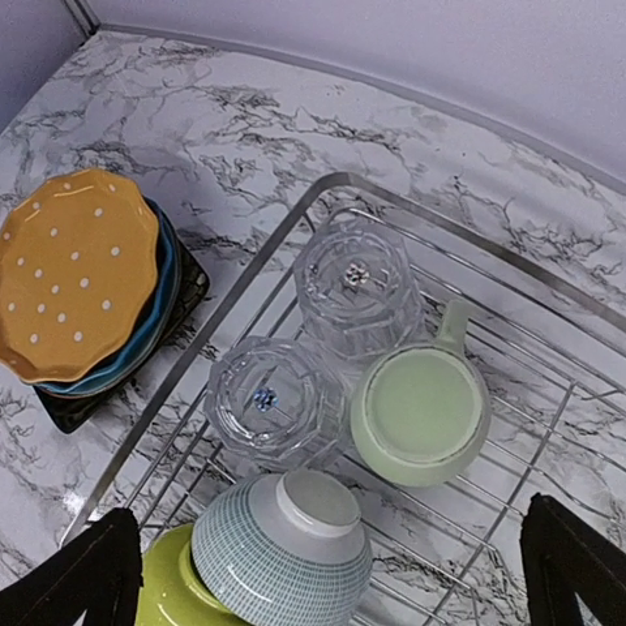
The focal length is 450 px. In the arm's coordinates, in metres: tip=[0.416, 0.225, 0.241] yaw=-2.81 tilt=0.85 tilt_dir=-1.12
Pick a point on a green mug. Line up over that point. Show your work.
Green mug: at (421, 401)
Going straight down, the gripper lands at: (370, 497)
Gap right in the image: about 0.029 m
Gap up in the image: about 0.047 m
Image right, in the arm's axes = (cos(yaw), sin(yaw)) = (cos(-2.81), sin(-2.81)) = (-0.946, -0.326)
Image up, in the arm's axes = (-sin(yaw), cos(yaw)) = (0.326, -0.946)
Move = gap right * image right + gap up * image up = 0.029 * (-0.946, -0.326) + 0.047 * (0.326, -0.946) = (-0.012, -0.054) m
New position = tip + move = (0.416, 0.225) + (-0.012, -0.054) = (0.404, 0.171) m
Distance to move = sqrt((-0.012)^2 + (-0.054)^2) = 0.055 m
Lined up to begin with (within 0.02 m)? 0.055 >= 0.02, so no
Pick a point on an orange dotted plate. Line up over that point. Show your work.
Orange dotted plate: at (71, 266)
Going straight down, the gripper lands at: (370, 497)
Gap right in the image: about -0.248 m
Gap up in the image: about 0.177 m
Image right, in the arm's axes = (cos(yaw), sin(yaw)) = (cos(-2.81), sin(-2.81)) = (-0.946, -0.326)
Image up, in the arm's axes = (-sin(yaw), cos(yaw)) = (0.326, -0.946)
Move = gap right * image right + gap up * image up = -0.248 * (-0.946, -0.326) + 0.177 * (0.326, -0.946) = (0.292, -0.087) m
New position = tip + move = (0.416, 0.225) + (0.292, -0.087) = (0.708, 0.138) m
Distance to move = sqrt(0.292^2 + (-0.087)^2) = 0.305 m
Lined up to begin with (within 0.02 m)? 0.305 >= 0.02, so no
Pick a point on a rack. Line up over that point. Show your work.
Rack: at (611, 424)
Going straight down, the gripper lands at: (370, 497)
Gap right in the image: about 0.191 m
Gap up in the image: about 0.038 m
Image right, in the arm's axes = (cos(yaw), sin(yaw)) = (cos(-2.81), sin(-2.81)) = (-0.946, -0.326)
Image up, in the arm's axes = (-sin(yaw), cos(yaw)) = (0.326, -0.946)
Move = gap right * image right + gap up * image up = 0.191 * (-0.946, -0.326) + 0.038 * (0.326, -0.946) = (-0.168, -0.098) m
New position = tip + move = (0.416, 0.225) + (-0.168, -0.098) = (0.248, 0.127) m
Distance to move = sqrt((-0.168)^2 + (-0.098)^2) = 0.194 m
Lined up to begin with (within 0.02 m)? 0.194 >= 0.02, so no
